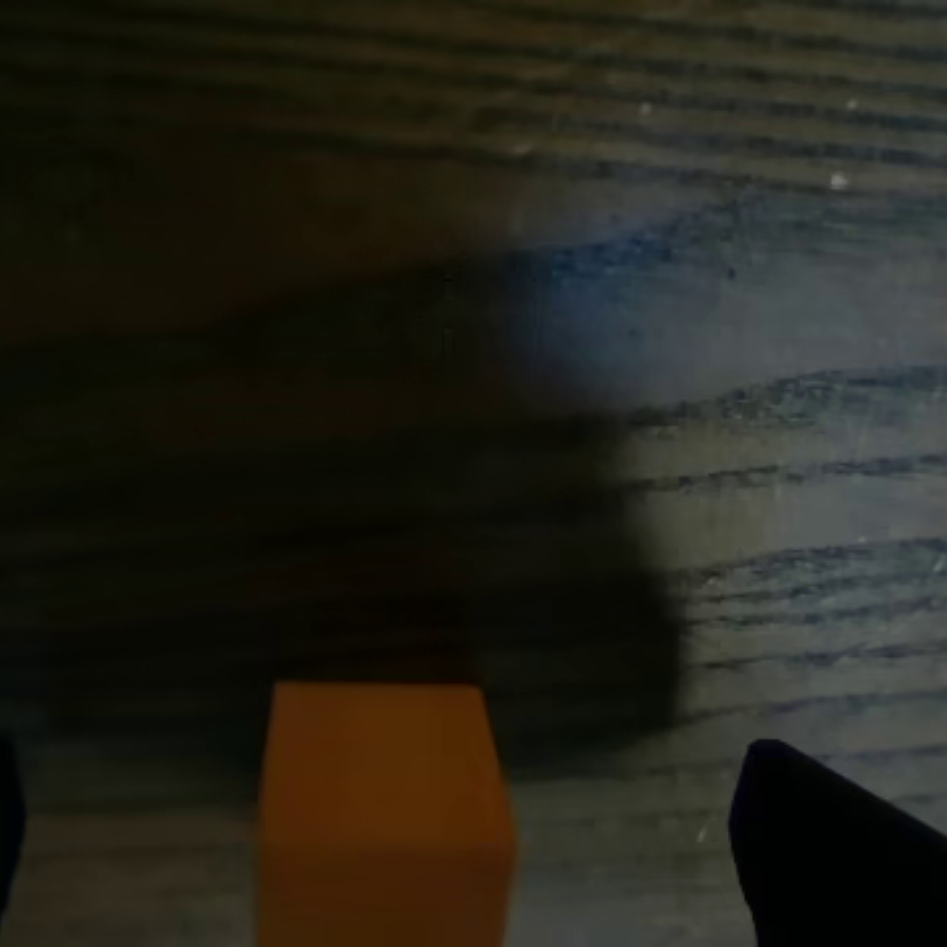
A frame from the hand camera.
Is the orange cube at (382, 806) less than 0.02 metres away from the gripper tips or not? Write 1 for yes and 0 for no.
1
